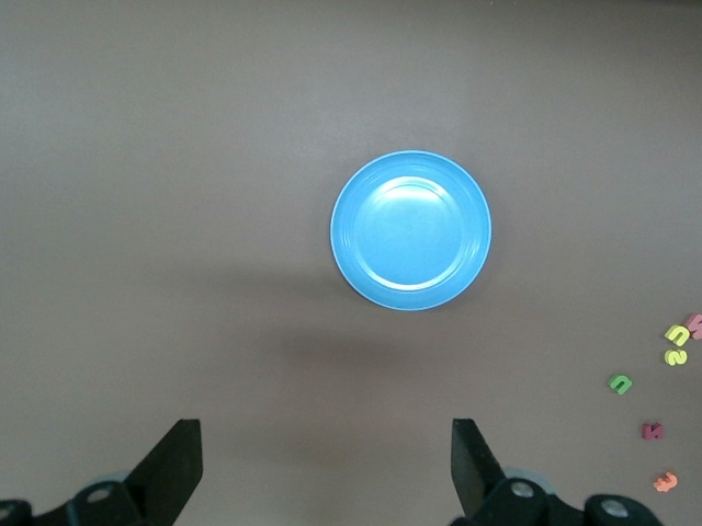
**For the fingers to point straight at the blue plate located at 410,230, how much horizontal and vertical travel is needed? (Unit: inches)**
right by 3.2 in, then up by 3.0 in

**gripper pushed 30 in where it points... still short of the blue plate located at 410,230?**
no

